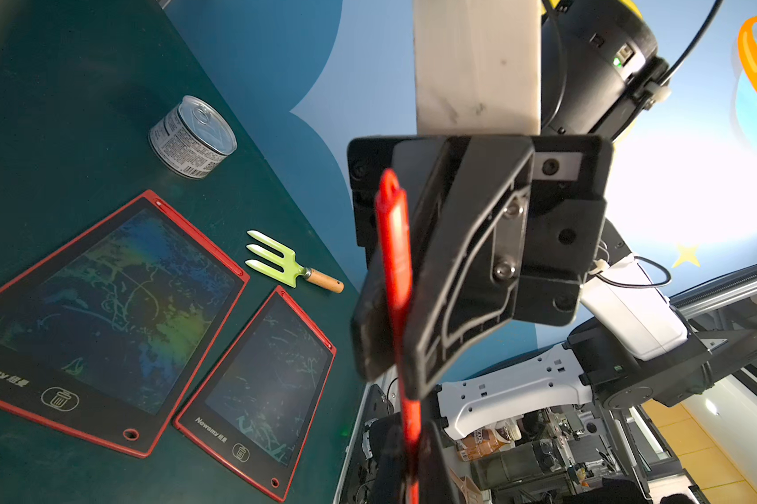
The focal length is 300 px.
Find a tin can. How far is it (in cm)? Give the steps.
Position in the image: (191, 139)
Edge pixels: (167, 165), (219, 114)
Span in pixels = √((219 - 167)² + (165 - 114)²) = 73 px
Real span ≈ 8.8 cm
Distance = focal length × real span / span in pixels = 300 × 8.8 / 73 = 36.2 cm
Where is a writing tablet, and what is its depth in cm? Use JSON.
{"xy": [106, 323], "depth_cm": 25.1}
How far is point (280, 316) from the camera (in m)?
0.43
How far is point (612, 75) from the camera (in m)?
0.14
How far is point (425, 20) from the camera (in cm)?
9.2
